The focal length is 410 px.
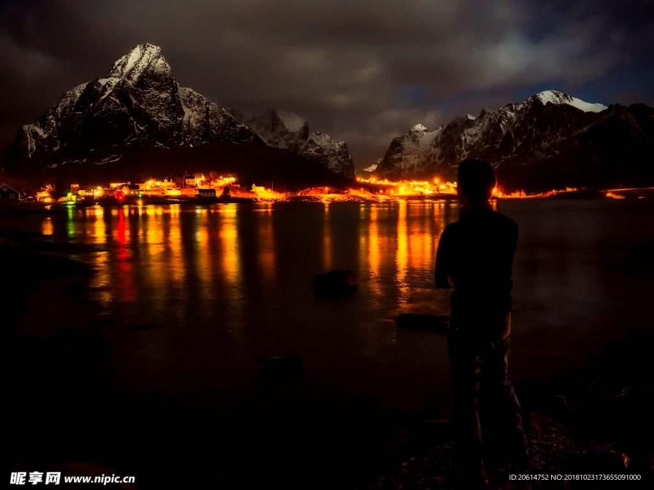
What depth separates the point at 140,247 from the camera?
103 feet

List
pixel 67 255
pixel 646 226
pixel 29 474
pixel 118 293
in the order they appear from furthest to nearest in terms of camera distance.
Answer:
pixel 646 226
pixel 67 255
pixel 118 293
pixel 29 474

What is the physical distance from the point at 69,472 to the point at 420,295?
43.6 ft

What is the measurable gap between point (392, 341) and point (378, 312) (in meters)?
2.84

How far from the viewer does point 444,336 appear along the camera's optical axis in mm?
10211

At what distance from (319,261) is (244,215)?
5664 centimetres

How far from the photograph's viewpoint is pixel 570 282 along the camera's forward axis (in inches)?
720

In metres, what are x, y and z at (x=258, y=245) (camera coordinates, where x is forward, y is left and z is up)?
(33.38, 5.58, -0.08)

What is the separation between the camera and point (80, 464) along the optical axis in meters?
4.19

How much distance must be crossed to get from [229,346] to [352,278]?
7470 millimetres

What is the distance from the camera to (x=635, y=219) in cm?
6188

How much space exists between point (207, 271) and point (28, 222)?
2035 inches

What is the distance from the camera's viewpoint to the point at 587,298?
15.2 meters

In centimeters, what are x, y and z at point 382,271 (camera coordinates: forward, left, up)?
(2116, -288, -136)

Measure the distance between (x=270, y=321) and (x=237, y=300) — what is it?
3.17m

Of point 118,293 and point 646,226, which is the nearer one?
point 118,293

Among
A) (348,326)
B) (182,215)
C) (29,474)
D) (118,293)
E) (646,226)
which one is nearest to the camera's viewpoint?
(29,474)

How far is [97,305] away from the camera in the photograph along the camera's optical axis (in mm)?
14070

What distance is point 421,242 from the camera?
1372 inches

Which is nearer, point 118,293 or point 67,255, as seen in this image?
point 118,293

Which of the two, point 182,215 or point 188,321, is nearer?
point 188,321

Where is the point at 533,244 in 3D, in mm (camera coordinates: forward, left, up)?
(34719, -17455, 81)

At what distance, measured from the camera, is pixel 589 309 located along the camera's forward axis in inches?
538
